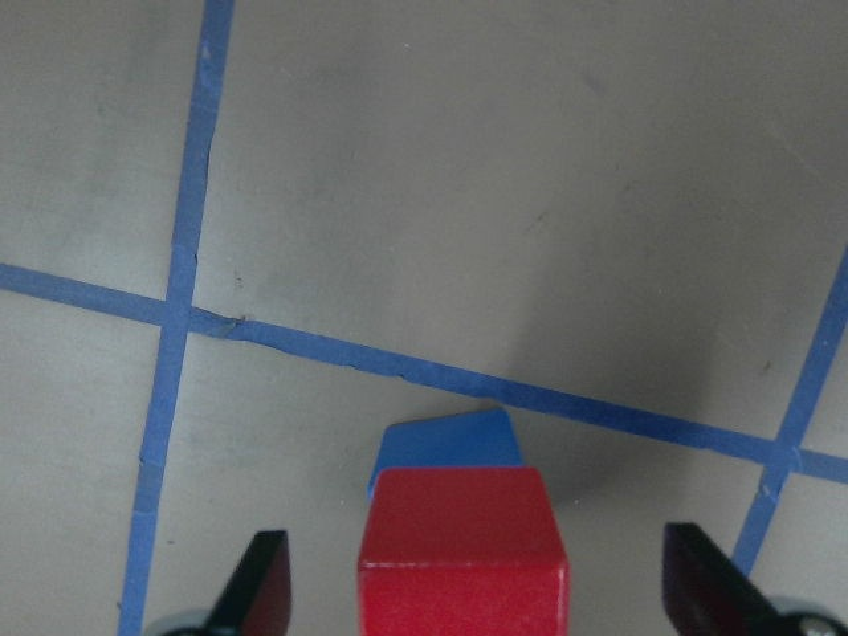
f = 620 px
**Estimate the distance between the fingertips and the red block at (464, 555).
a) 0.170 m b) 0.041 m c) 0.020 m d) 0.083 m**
c

